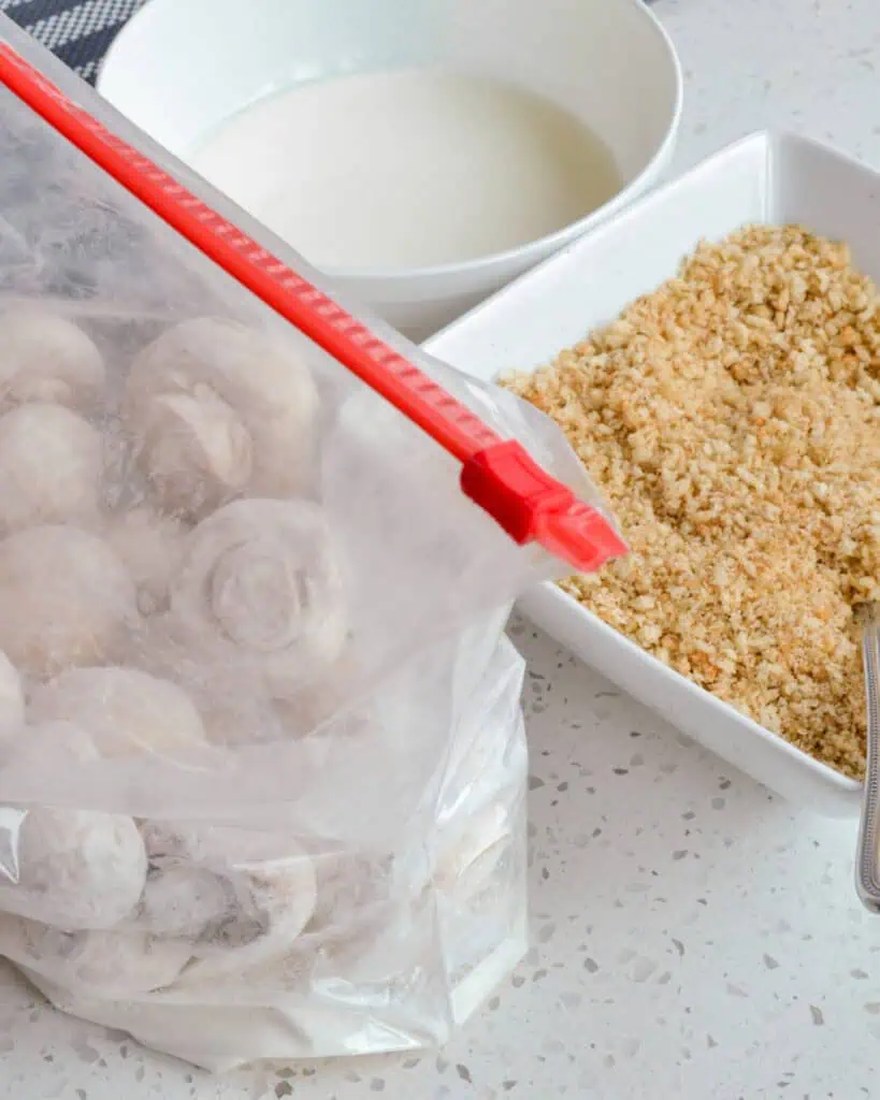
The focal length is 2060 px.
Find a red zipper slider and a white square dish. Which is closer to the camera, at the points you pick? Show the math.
Red zipper slider: at (538, 507), depth ≈ 35.5 cm
White square dish: at (601, 299), depth ≈ 54.6 cm
Compare the depths: 35.5 < 54.6
Closer to the camera: red zipper slider
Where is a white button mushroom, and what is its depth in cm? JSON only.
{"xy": [220, 415], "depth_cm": 38.8}
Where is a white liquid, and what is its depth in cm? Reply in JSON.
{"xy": [406, 167], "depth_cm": 58.5}
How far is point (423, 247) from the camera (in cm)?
56.3
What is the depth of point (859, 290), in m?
0.550
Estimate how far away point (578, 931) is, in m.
0.451
